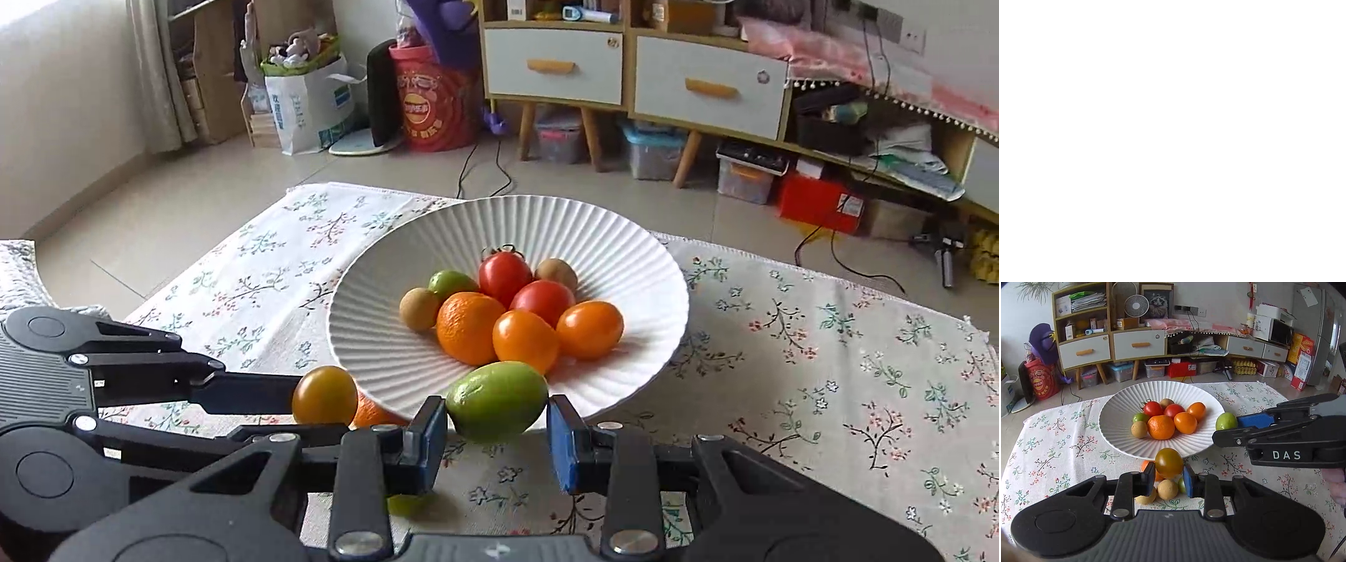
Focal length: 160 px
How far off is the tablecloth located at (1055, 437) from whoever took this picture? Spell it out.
twenty-six centimetres
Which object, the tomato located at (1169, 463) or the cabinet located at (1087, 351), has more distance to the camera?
the cabinet
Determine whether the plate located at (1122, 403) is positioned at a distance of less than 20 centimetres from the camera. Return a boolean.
false
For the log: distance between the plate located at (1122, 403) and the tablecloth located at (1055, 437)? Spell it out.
sixteen centimetres
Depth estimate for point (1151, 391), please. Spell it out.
thirty-three centimetres
